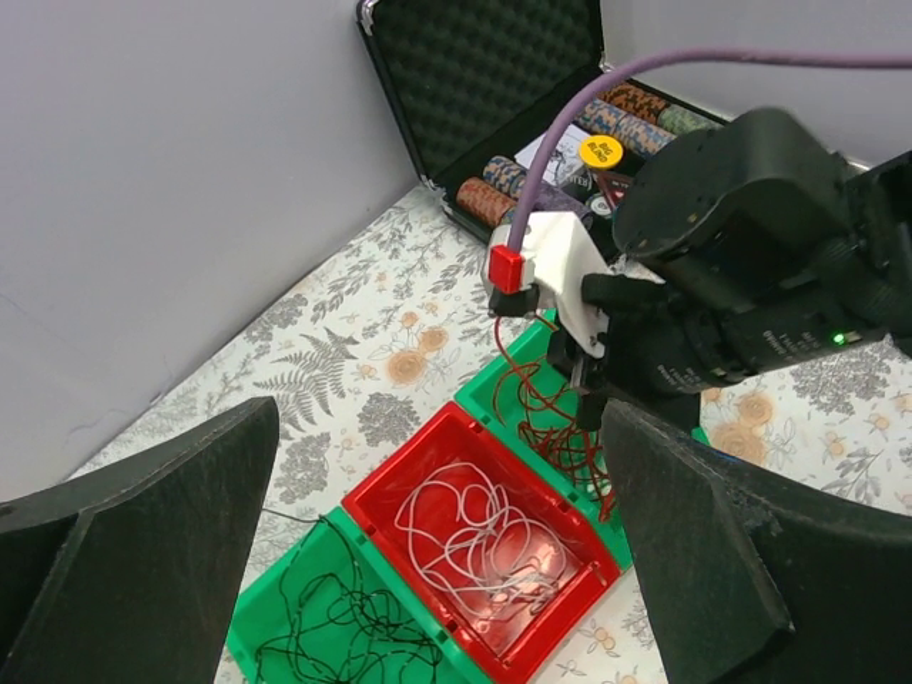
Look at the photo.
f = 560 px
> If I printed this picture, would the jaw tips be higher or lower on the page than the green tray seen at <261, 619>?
Higher
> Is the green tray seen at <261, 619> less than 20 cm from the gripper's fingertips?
No
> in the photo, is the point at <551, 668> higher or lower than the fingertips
Lower
